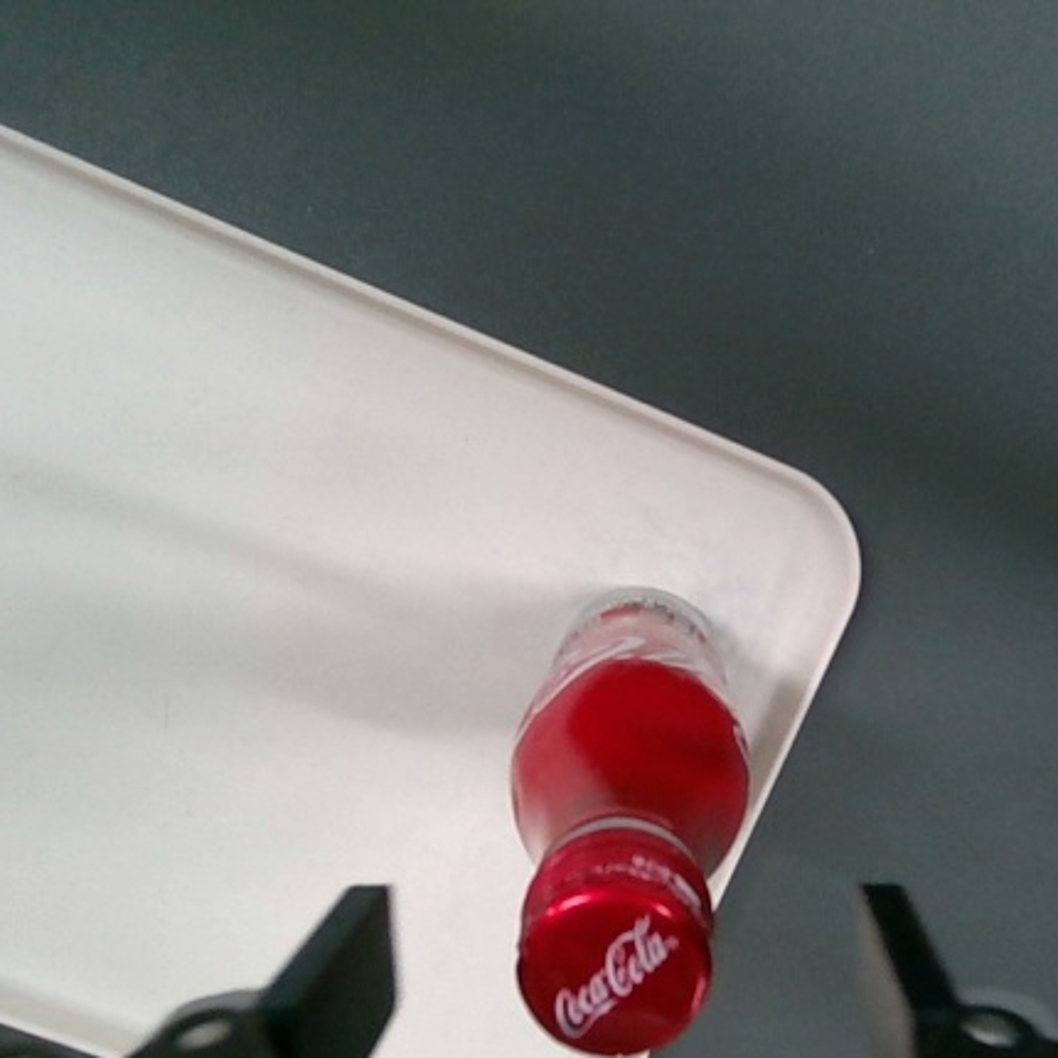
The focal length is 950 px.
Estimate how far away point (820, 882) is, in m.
0.327
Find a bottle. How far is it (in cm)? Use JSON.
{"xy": [631, 761], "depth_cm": 17.4}
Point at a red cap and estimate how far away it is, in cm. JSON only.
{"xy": [616, 923], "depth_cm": 12.9}
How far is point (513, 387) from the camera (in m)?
0.297
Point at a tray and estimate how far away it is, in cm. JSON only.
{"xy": [244, 540], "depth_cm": 30.0}
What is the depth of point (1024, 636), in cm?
31.8
